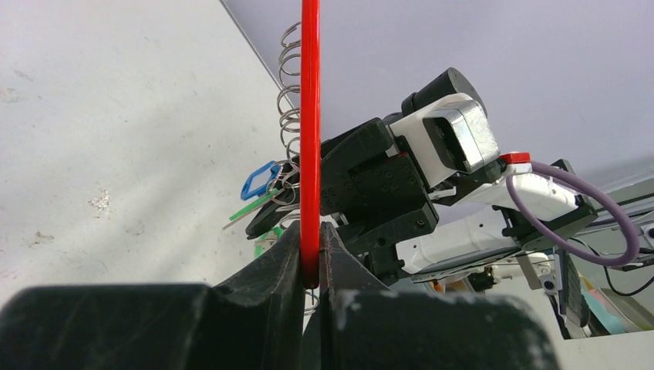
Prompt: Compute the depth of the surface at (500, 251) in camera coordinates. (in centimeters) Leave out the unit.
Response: 54.9

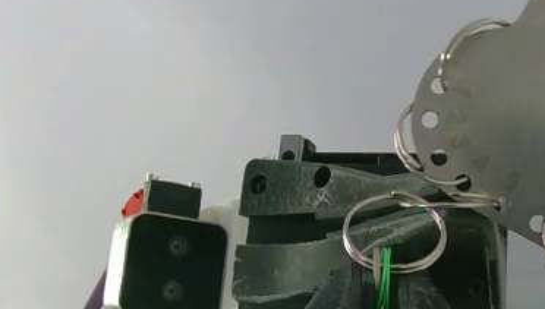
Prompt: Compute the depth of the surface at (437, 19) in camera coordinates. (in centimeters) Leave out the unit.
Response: 59.1

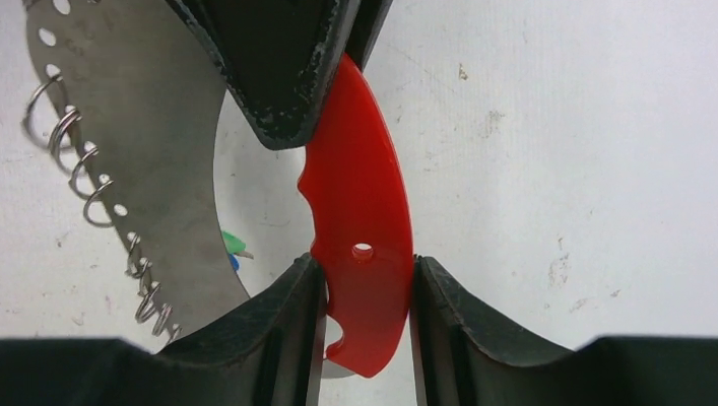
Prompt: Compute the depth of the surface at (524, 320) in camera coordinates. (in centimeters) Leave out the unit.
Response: 31.6

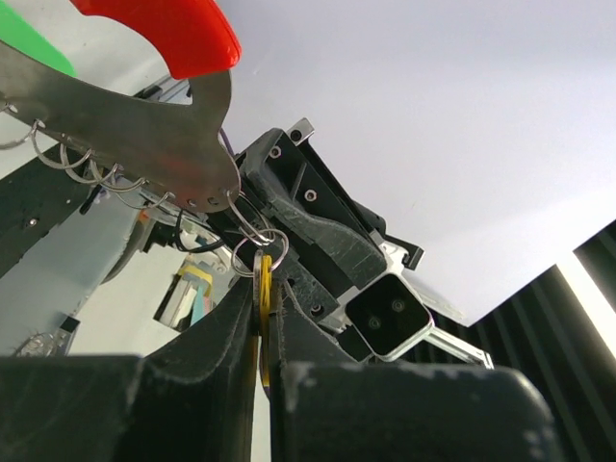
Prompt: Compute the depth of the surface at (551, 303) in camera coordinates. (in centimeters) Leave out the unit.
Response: 251.1

